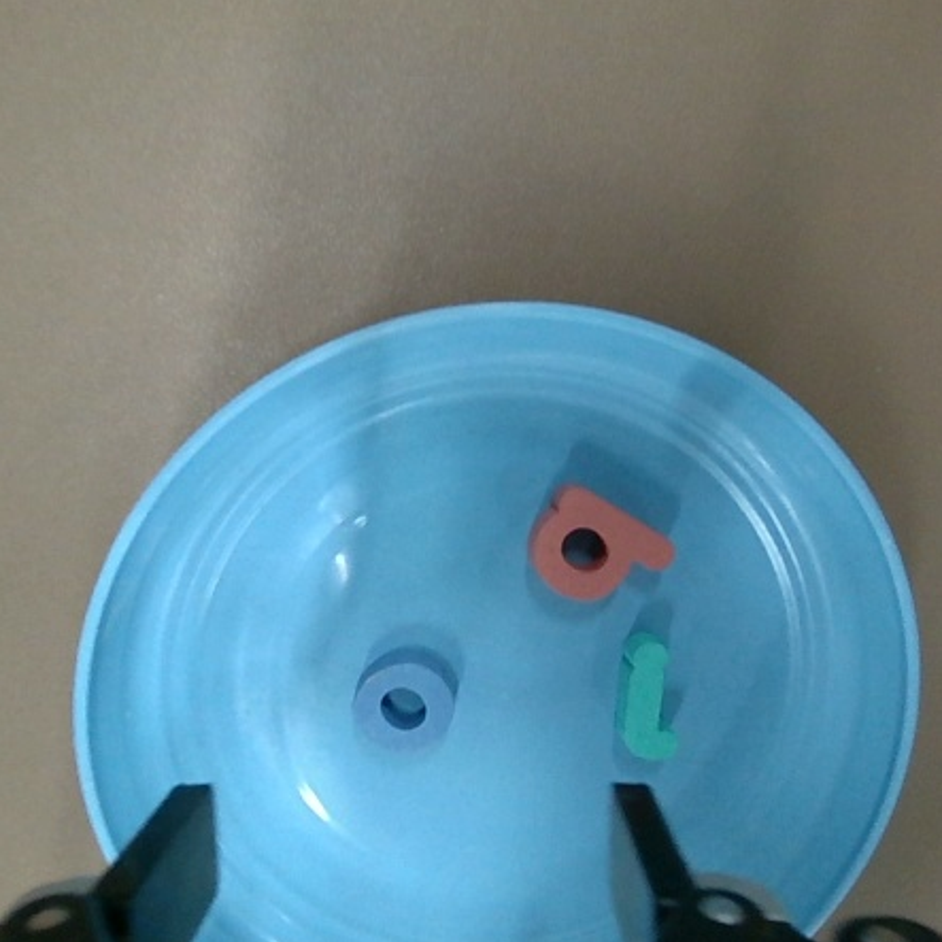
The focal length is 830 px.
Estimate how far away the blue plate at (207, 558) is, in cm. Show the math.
True span ≈ 19.2 cm
Edge pixels: (79, 653), (917, 653)
Span in pixels = 917 - 79 = 838 px
Distance from the camera = focal length × true span / span in pixels = 830 × 19.2 / 838 = 19.0 cm
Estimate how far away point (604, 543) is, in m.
0.20
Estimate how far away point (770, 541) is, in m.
0.20
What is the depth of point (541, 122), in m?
0.19
